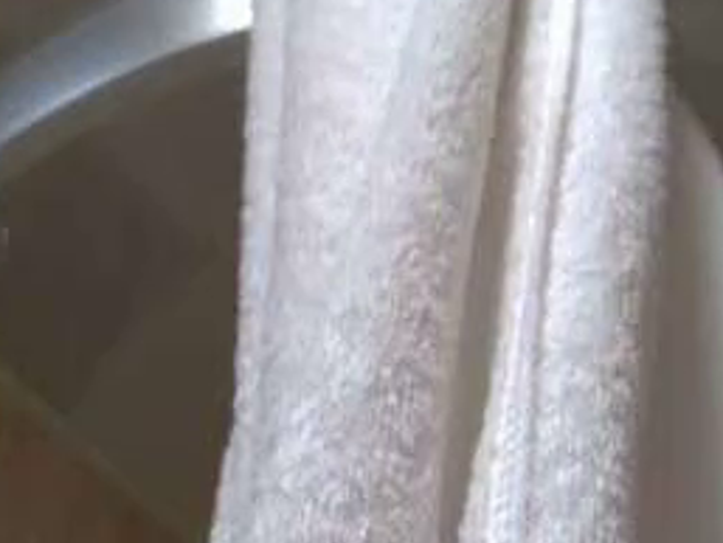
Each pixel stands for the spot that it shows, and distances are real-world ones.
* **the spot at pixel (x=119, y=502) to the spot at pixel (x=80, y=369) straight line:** 0.152 m.
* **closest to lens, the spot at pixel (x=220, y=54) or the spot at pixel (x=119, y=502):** The spot at pixel (x=220, y=54).
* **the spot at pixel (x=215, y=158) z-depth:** 0.845 m.
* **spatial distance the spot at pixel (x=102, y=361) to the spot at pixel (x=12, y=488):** 0.143 m.
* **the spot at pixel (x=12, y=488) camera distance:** 0.953 m.
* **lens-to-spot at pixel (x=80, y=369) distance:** 0.968 m.
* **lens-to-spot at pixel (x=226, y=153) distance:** 0.845 m.
